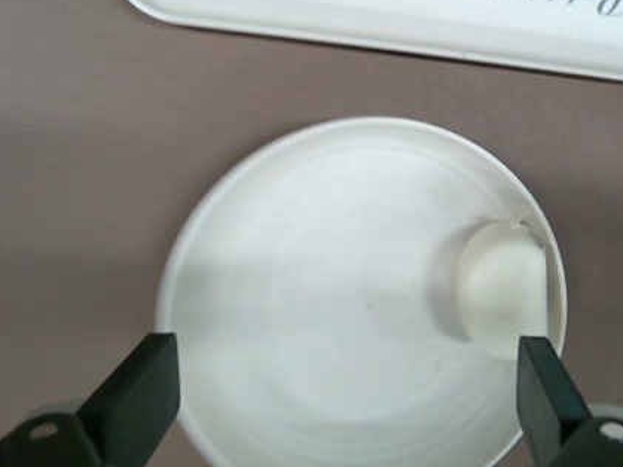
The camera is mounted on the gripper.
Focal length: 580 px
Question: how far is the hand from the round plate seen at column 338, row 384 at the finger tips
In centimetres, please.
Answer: 14.7

